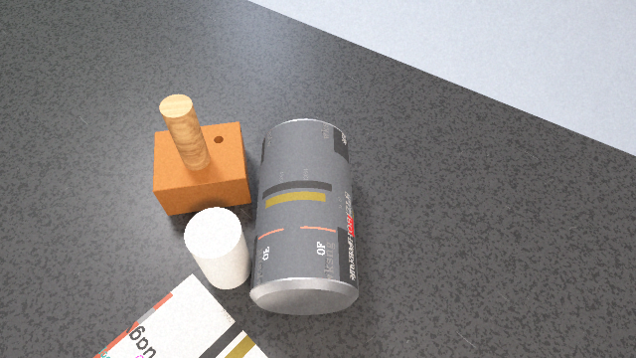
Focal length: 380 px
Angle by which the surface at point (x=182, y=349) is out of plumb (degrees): 90
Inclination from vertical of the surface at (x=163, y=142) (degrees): 90
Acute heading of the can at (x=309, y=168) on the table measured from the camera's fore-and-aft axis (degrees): 4
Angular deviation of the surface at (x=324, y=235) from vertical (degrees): 70
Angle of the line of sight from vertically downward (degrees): 33
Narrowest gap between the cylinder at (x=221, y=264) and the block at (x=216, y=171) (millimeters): 33
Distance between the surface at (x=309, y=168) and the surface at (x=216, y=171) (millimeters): 75
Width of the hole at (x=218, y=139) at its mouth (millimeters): 7
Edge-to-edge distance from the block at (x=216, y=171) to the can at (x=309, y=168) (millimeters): 9
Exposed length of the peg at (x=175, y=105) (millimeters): 56
